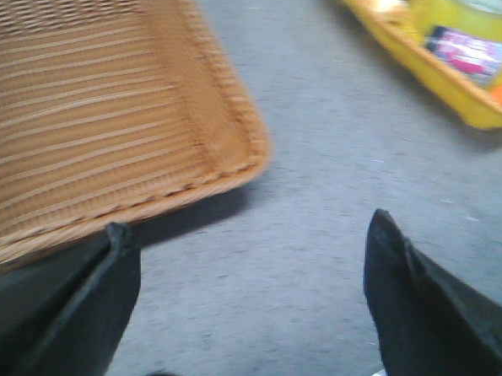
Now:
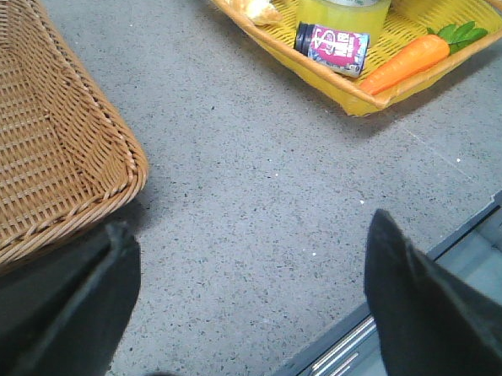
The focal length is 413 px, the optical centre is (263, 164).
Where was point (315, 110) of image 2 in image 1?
[430, 116]
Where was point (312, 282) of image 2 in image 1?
hidden
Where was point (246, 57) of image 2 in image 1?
[363, 52]
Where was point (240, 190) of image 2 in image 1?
[344, 186]
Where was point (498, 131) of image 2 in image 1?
out of view
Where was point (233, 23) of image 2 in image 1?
[353, 15]
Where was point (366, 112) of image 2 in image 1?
[491, 125]
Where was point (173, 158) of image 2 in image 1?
[282, 143]
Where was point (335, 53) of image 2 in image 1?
[466, 60]
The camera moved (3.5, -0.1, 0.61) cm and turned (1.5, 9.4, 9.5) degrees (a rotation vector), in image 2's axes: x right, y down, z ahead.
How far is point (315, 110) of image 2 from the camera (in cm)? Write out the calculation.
In image 1: (430, 116)
Lens distortion: small
Corrected for the turn = (430, 116) rotated by (-1.5, -9.4, -9.5) degrees = (347, 109)
Parallax in x = 347 - 315 = 32 px
Pixels from centre = 347 - 263 = 84 px
Depth = (focal length * move right - pixels from centre * move ahead) / parallax = (413 * 3.5 - 84 * 0.61) / 32 = (1445.5 - 51.24) / 32 = 1394.26 / 32 = 43.6 cm
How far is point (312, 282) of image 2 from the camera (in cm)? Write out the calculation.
In image 1: hidden, so can't triangulate
Depth by eye: about 31.4 cm
